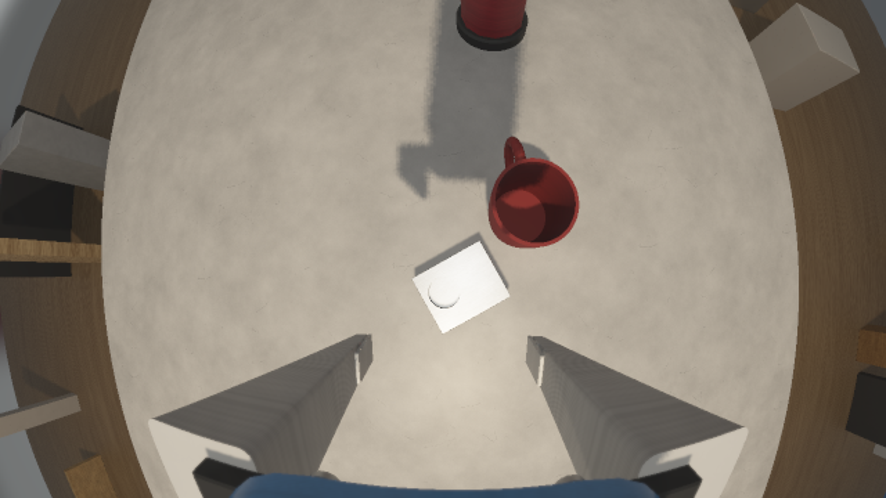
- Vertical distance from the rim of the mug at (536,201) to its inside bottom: 0.094 meters
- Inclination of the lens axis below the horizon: 86 deg
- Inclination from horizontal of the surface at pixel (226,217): 0 deg
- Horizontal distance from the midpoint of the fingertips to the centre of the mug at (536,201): 0.105 meters
